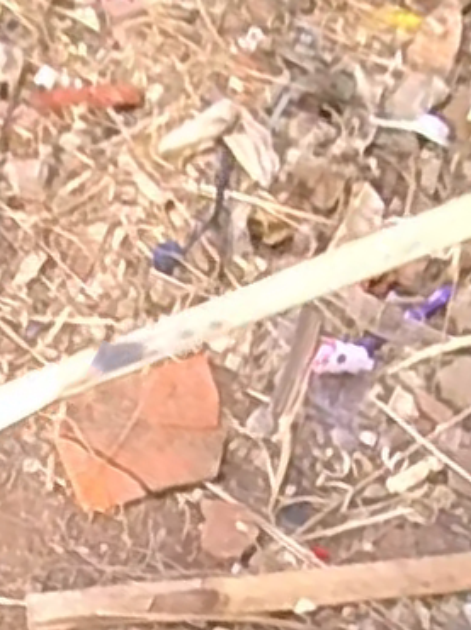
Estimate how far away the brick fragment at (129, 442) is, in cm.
95.1
